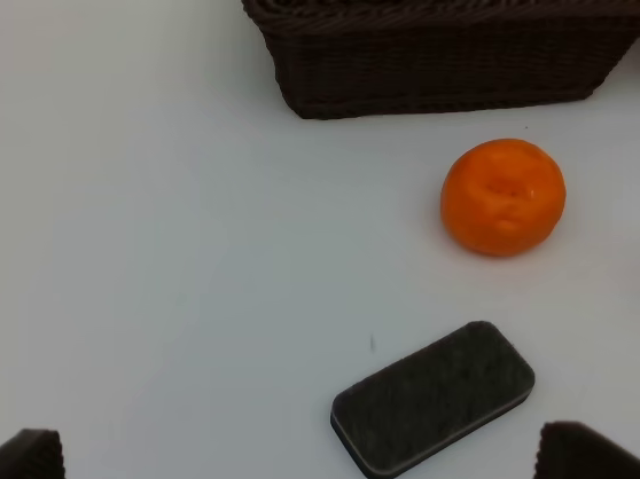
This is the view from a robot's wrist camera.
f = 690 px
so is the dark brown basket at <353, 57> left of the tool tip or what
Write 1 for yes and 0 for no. 0
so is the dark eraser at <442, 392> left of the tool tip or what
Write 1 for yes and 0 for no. 0
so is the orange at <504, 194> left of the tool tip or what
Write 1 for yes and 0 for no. 0
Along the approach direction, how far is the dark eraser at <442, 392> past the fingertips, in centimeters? 22.4 cm.
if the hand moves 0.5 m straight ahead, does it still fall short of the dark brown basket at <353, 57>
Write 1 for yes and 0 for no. 0
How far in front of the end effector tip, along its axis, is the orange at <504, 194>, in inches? 12.0 in.
